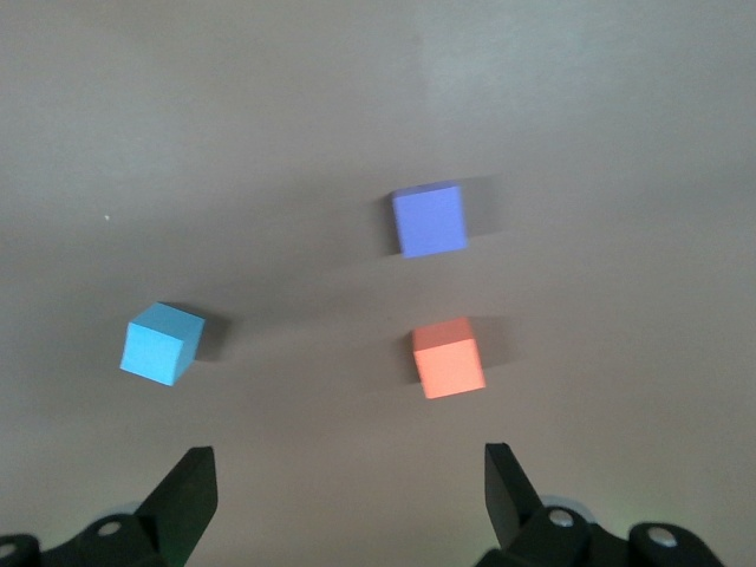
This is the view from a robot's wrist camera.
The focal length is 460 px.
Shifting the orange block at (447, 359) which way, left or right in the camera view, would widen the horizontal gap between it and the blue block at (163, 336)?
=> Right
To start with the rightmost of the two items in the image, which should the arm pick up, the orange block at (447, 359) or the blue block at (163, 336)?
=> The orange block
